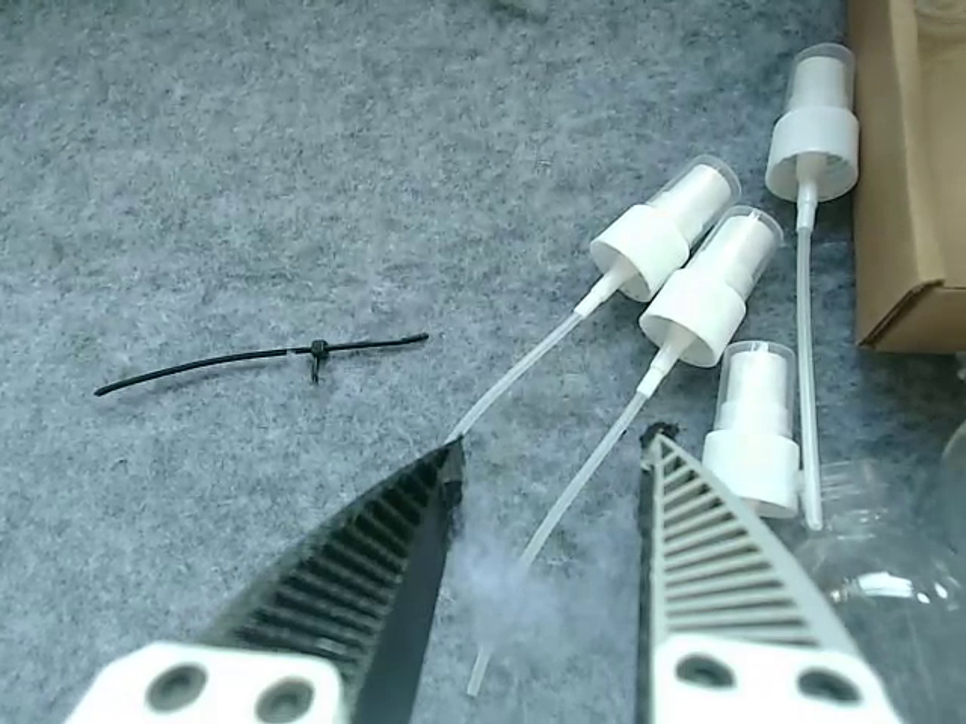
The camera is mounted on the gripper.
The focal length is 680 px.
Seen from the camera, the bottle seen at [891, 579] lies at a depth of 0.14 m.
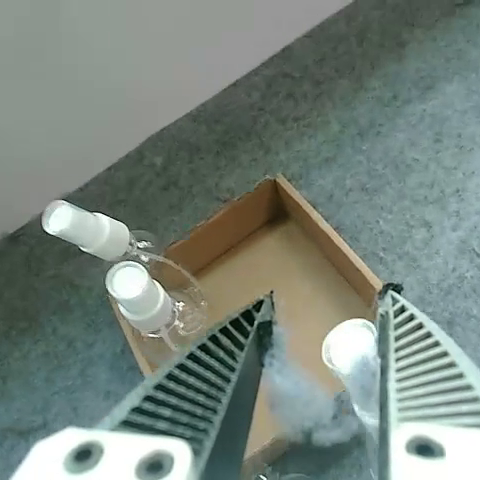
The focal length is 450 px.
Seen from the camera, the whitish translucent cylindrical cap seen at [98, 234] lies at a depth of 0.23 m.
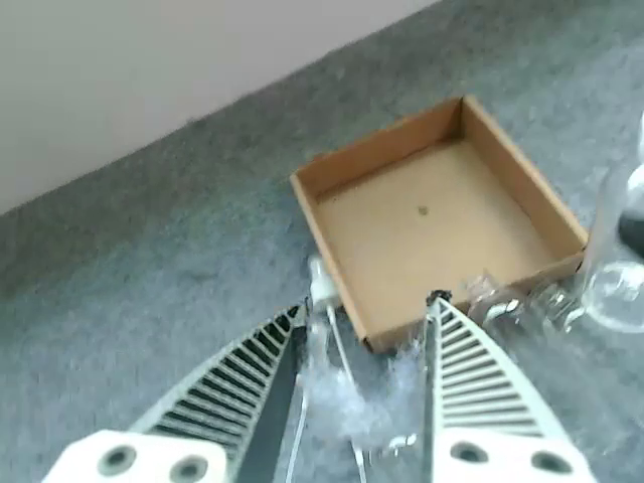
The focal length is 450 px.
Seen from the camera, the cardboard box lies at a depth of 0.36 m.
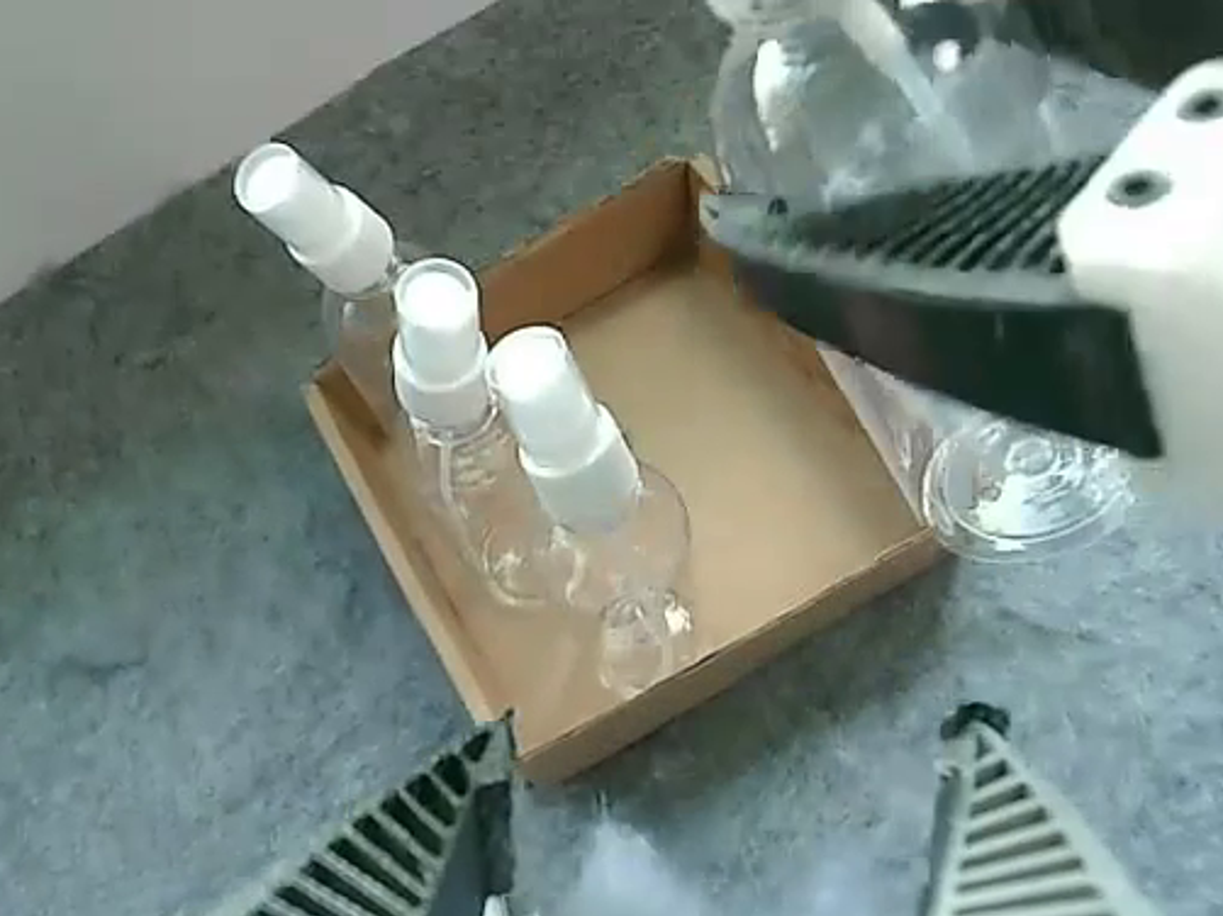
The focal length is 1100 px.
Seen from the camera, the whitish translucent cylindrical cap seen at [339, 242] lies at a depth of 0.27 m.
